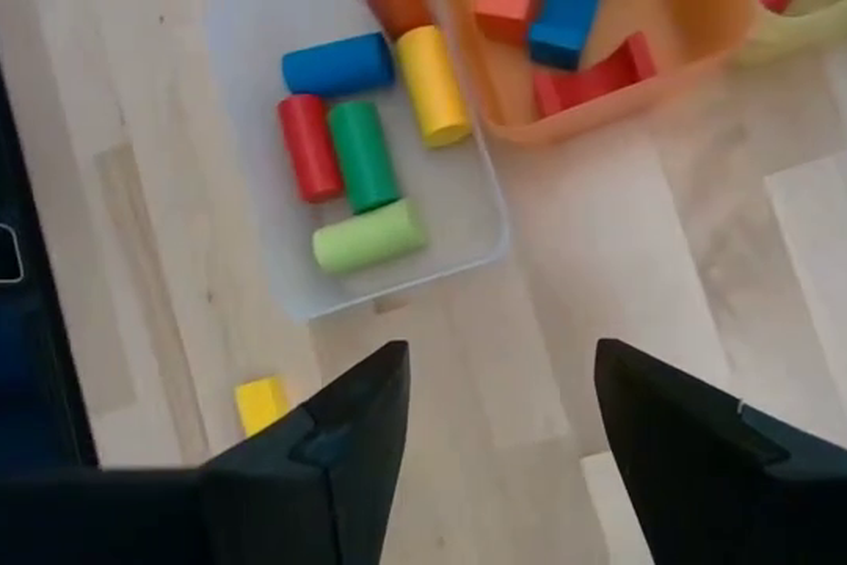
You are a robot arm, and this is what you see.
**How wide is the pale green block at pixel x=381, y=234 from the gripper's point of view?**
2.9 centimetres

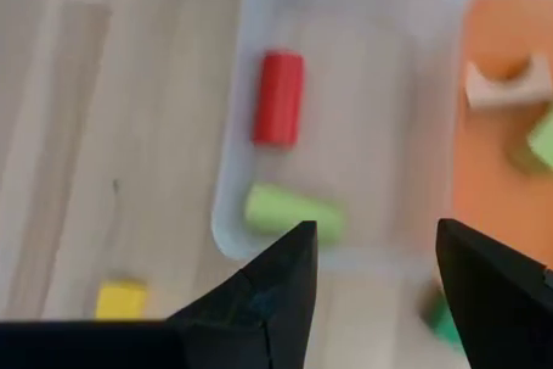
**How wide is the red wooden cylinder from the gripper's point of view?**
2.9 centimetres

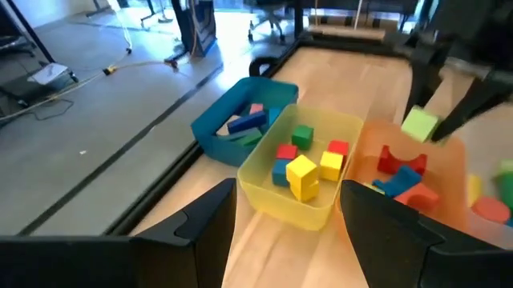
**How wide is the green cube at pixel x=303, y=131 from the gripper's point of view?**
3.4 centimetres

